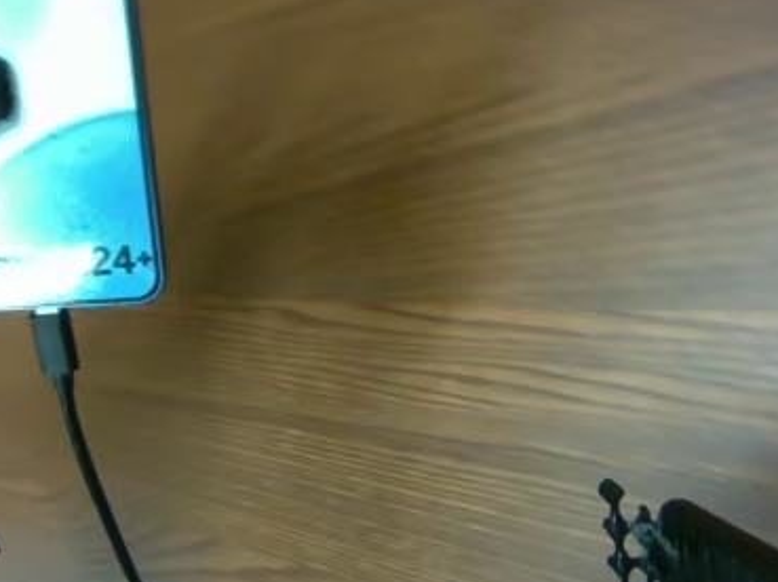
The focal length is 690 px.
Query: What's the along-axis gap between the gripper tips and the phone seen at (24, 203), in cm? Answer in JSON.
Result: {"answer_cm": 11.6}
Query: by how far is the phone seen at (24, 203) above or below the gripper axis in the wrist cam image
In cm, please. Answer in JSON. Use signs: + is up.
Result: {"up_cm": 1.0}
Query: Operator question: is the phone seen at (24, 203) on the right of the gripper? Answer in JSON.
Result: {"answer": false}
